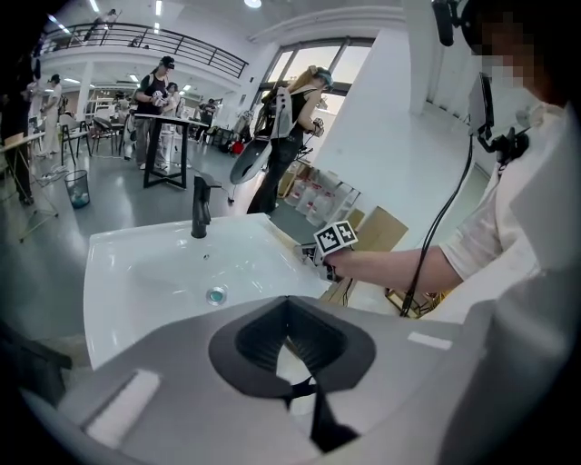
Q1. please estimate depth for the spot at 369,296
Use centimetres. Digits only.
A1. 160.2

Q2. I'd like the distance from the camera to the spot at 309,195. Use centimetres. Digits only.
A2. 209.4

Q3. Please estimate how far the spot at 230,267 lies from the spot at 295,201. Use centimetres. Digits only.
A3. 205.1

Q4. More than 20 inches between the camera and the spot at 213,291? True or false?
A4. False.

